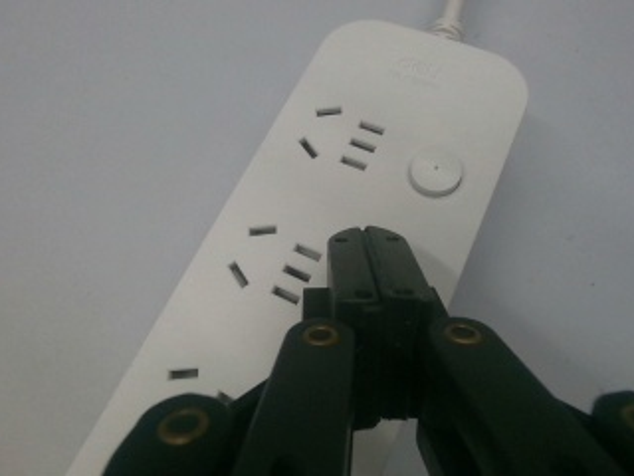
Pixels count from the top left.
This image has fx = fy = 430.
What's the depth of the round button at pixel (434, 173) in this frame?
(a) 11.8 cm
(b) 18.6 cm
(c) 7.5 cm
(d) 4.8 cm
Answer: a
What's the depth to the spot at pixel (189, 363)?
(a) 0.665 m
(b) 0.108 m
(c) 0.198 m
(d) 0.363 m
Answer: b
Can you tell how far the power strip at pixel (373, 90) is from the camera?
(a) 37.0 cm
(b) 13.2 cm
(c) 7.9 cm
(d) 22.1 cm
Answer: b
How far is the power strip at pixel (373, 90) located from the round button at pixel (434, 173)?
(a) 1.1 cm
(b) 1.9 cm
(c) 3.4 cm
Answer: c
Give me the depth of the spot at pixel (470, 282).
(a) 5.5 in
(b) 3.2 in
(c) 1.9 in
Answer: a
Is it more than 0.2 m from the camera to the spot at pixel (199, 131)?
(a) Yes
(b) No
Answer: b
